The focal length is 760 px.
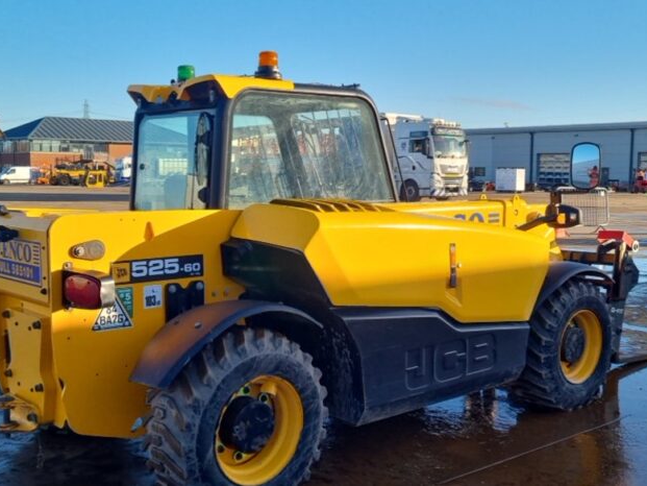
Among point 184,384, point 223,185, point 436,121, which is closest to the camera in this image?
point 184,384

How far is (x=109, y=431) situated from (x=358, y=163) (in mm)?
2238

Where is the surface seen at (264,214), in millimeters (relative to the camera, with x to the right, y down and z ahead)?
(-302, -146, 3853)

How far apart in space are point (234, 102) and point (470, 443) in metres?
2.53

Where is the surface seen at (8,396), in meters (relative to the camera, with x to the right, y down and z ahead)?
(-1.63, 0.80, 3.93)

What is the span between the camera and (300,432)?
383 centimetres

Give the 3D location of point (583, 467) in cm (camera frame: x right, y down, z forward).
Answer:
(150, 129, 436)

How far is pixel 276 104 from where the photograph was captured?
4423 millimetres

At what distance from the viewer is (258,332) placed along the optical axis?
3.67m

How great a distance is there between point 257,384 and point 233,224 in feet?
2.79

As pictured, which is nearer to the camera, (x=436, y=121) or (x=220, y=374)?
(x=220, y=374)

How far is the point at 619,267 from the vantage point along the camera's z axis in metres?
6.06

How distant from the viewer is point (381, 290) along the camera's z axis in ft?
13.2

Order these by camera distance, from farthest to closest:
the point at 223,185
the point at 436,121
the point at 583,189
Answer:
the point at 436,121, the point at 583,189, the point at 223,185

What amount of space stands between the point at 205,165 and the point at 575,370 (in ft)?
10.2

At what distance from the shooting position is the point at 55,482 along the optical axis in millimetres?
4136

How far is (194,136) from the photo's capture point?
14.4ft

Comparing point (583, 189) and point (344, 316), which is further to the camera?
point (583, 189)

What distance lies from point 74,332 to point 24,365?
1.61 ft

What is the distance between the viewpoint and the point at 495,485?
4101 mm

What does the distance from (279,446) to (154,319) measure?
0.90 metres

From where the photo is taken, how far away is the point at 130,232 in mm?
3659

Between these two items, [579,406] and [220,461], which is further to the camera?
[579,406]
